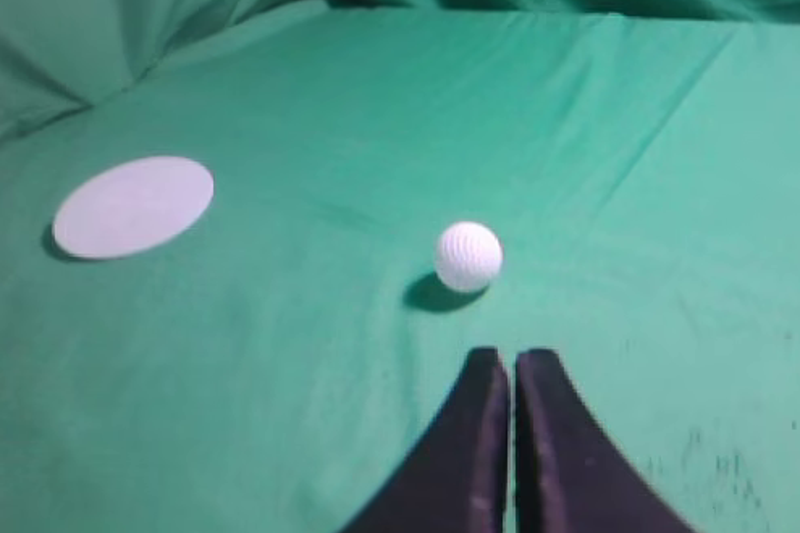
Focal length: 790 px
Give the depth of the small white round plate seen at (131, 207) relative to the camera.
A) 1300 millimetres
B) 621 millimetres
B
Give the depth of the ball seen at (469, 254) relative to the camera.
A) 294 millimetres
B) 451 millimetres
B
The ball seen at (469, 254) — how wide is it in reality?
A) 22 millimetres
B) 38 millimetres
B
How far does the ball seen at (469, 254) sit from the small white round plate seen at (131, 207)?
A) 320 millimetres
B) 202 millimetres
A
